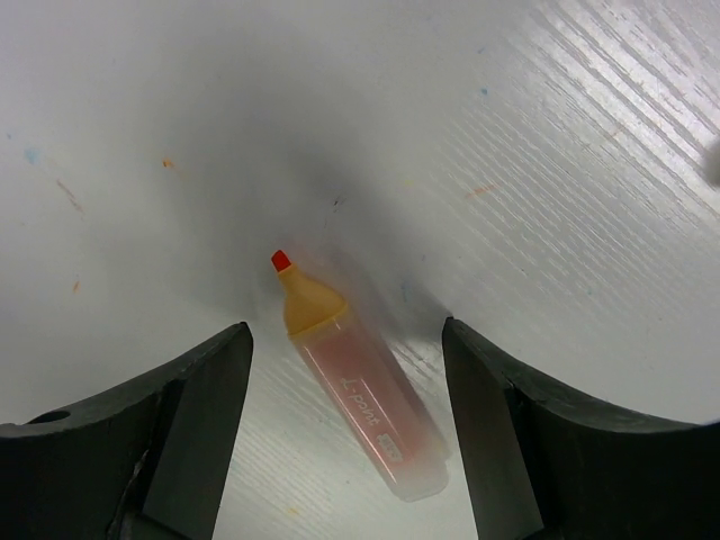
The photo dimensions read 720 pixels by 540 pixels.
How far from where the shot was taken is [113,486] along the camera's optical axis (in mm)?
67

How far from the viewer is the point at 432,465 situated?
0.565 feet

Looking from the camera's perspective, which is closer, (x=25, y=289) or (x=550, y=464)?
(x=550, y=464)

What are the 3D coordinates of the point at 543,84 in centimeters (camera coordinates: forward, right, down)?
(12.1, 5.0, -5.2)

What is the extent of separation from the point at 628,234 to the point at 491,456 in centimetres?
8.2

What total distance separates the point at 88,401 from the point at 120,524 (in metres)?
0.026

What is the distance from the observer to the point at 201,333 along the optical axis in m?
0.164

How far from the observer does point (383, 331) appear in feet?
0.501

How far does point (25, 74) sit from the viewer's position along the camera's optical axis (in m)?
0.138

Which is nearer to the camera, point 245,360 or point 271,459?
point 245,360

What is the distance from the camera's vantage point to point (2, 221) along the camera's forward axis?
0.158 meters

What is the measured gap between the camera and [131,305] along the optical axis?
0.537 feet

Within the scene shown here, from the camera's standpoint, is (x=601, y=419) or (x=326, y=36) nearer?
(x=601, y=419)

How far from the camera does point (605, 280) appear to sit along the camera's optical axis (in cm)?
13.8

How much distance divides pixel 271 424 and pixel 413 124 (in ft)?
0.408

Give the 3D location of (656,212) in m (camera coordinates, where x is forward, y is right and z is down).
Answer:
(0.129, 0.086, -0.018)

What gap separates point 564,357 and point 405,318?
0.055 metres

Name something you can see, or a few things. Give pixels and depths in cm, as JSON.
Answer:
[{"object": "short translucent orange plastic highlighter", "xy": [358, 388], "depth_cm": 15.6}]
